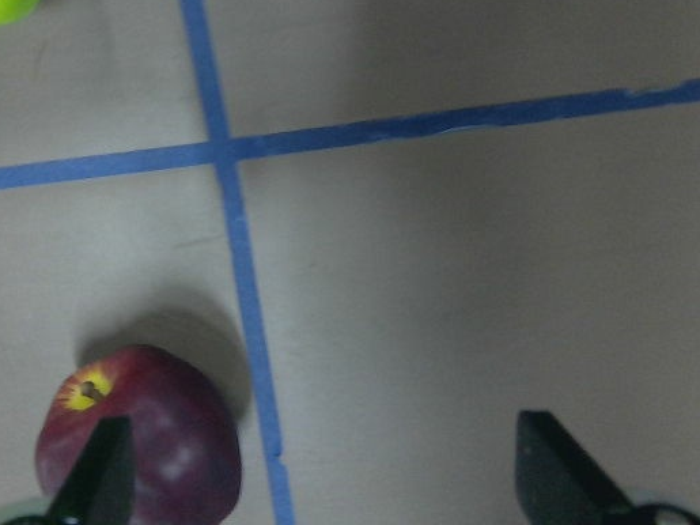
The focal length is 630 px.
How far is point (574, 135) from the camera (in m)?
0.270
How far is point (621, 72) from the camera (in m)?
0.263
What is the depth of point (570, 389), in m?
0.299
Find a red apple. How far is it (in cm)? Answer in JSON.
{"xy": [184, 435], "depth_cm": 25.6}
